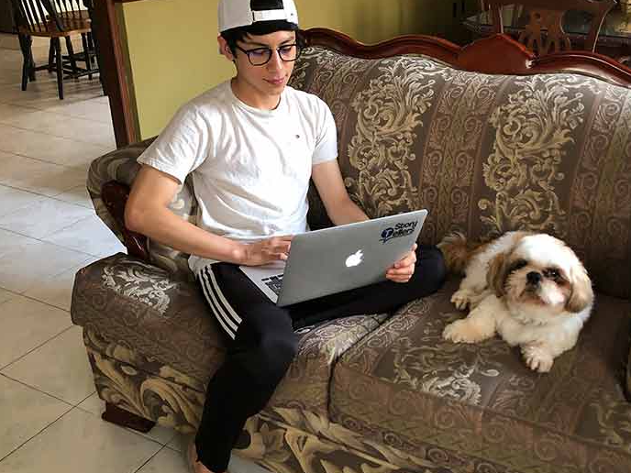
What's the camera's distance to the eyeglasses (centimeters)? Format: JSON
=> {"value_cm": 223}
If you stretched a string from the eyeglasses at (268, 53) straight to the silver laptop at (337, 258), how long would it be (centimeters)? Format: JSON
=> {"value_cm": 47}
What's the range from the camera to the silver laptop (centimeters)? Format: JSON
=> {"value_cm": 212}
Tell me the distance from the viewpoint to the white t-shirt. Report lengths in centimeters. Format: JSON
=> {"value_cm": 229}
From the camera's point of view, is the surface at (528, 137) more than 100 cm away? Format: JSON
=> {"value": true}
Is the surface at (606, 238) out past 100 cm from the camera? Format: JSON
=> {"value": true}
Quick sanity check: the surface at (322, 399) more than 500 cm out from the camera? Format: JSON
=> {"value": false}
